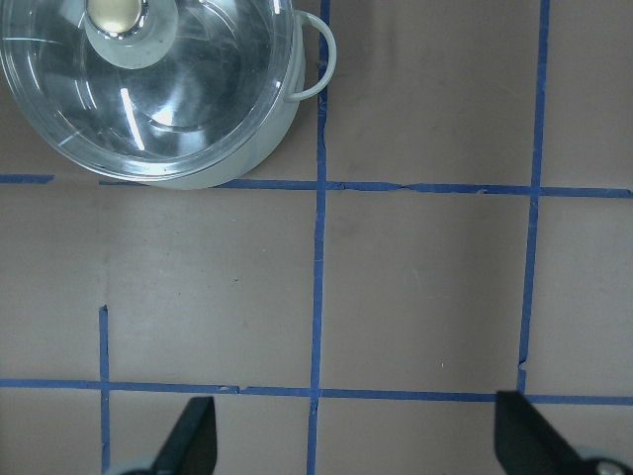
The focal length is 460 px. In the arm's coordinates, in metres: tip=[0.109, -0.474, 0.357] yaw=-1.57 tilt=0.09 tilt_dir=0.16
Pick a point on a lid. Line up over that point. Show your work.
Lid: pixel (145, 89)
Where the gripper would land: (335, 281)
Offset right in the image ≈ -0.170 m
Offset up in the image ≈ 0.189 m
Image right, in the arm's axes = (cos(yaw), sin(yaw)) = (cos(-1.57), sin(-1.57)) = (0.001, -1.000)
Image up, in the arm's axes = (-sin(yaw), cos(yaw)) = (1.000, 0.001)
Move = offset right × image right + offset up × image up = -0.170 × (0.001, -1.000) + 0.189 × (1.000, 0.001) = (0.189, 0.170) m
Goal = tip + move = (0.109, -0.474) + (0.189, 0.170) = (0.298, -0.304) m
Length of the move = √(0.189² + 0.170²) = 0.254 m
Lined up before the move (within 0.02 m)? 0.254 ≥ 0.02, so no
